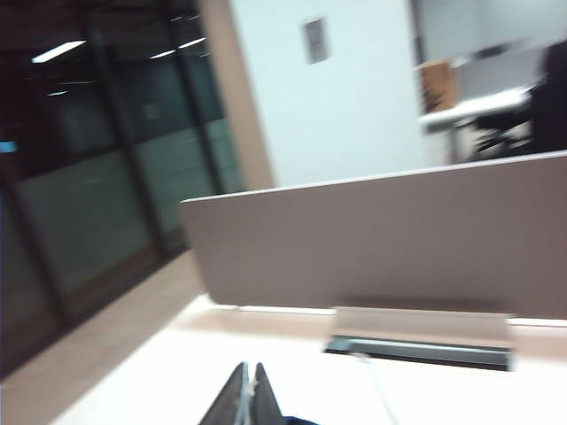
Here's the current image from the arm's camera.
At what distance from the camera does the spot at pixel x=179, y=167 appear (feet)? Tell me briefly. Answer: The depth of the spot at pixel x=179, y=167 is 13.4 ft.
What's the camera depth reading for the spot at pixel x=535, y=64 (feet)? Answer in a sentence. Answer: From the lens, the spot at pixel x=535, y=64 is about 12.6 ft away.
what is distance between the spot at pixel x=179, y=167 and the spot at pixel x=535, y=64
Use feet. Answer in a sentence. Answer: The segment joining the spot at pixel x=179, y=167 and the spot at pixel x=535, y=64 has a length of 11.8 ft.
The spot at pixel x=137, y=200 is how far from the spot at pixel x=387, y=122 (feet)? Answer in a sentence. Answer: The direct distance between the spot at pixel x=387, y=122 and the spot at pixel x=137, y=200 works out to 7.7 ft.
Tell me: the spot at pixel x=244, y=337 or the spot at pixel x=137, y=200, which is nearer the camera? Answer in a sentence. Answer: Weighing the spot at pixel x=244, y=337 against the spot at pixel x=137, y=200 for camera distance, the nearer is the spot at pixel x=244, y=337.
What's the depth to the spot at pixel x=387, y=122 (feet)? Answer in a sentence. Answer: Relative to the camera, the spot at pixel x=387, y=122 sits at a depth of 8.1 ft.
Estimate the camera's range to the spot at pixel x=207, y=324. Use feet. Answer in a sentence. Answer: From the lens, the spot at pixel x=207, y=324 is about 3.7 ft away.
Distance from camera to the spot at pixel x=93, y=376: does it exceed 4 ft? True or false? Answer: true
